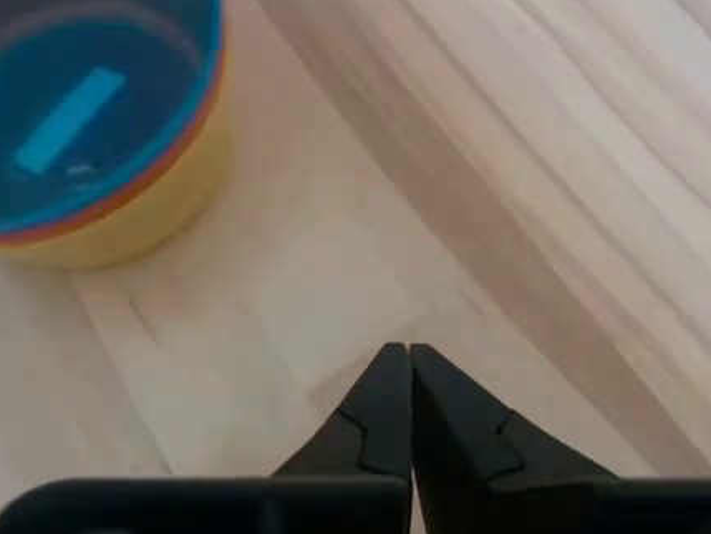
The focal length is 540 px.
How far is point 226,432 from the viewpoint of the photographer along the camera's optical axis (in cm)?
16.7

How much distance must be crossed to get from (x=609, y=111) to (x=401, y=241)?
3.78 inches

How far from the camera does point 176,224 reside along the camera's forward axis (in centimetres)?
18.2

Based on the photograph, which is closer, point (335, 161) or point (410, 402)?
point (410, 402)

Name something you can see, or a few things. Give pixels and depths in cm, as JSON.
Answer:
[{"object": "blue bowl", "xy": [27, 93], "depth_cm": 18.8}]

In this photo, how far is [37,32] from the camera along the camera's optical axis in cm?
18.9

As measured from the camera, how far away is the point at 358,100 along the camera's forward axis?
205 millimetres

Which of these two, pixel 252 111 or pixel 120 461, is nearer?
pixel 120 461

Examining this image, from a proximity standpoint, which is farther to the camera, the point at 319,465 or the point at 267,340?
the point at 267,340

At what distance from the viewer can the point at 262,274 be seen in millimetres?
183

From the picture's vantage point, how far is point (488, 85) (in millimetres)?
206

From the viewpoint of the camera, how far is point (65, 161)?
0.610ft

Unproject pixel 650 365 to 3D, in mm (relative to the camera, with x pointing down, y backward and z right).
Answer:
(32, -172, 96)

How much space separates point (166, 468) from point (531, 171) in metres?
0.158

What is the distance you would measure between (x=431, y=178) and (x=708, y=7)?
0.142 metres

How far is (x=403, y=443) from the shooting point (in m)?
0.066

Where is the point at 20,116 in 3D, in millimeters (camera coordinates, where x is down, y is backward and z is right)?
(-52, -187, -116)

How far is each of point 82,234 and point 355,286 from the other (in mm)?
83
